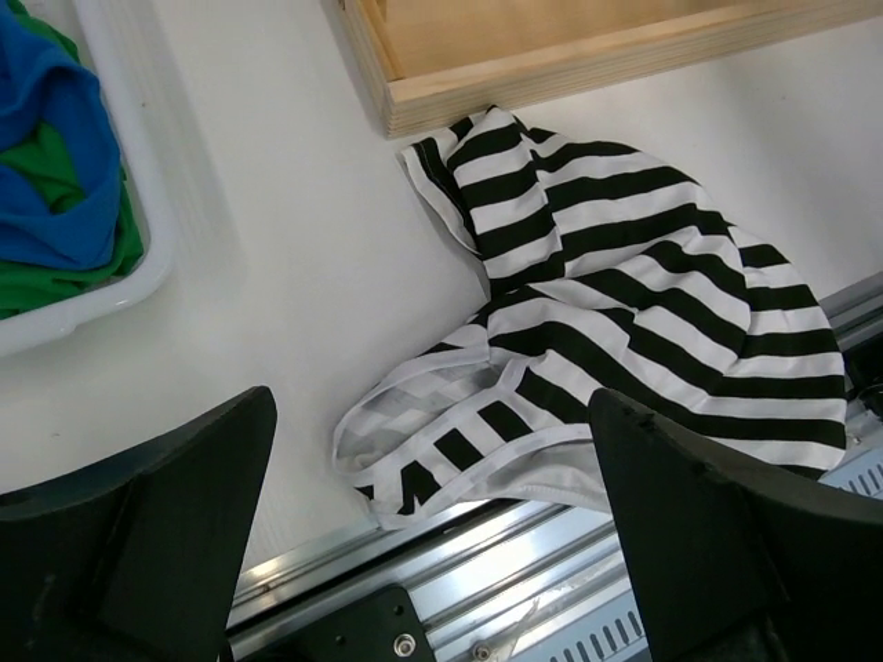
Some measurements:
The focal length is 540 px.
Estimate depth: the blue fabric at <44, 86>. Tell me briefly.
Approximately 29.6 centimetres.

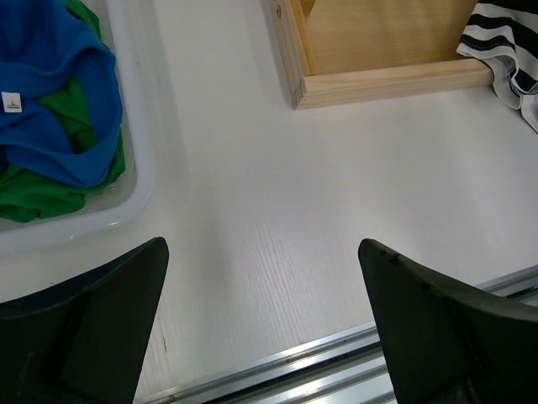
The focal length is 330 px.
Estimate depth: the blue cloth at <49, 48>. Tell me briefly.
Approximately 28.2 centimetres.

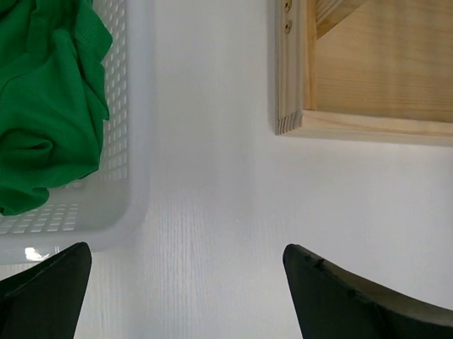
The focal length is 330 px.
Estimate depth: the white basket at <97, 209>. Tell me briefly.
Approximately 25.5 centimetres.

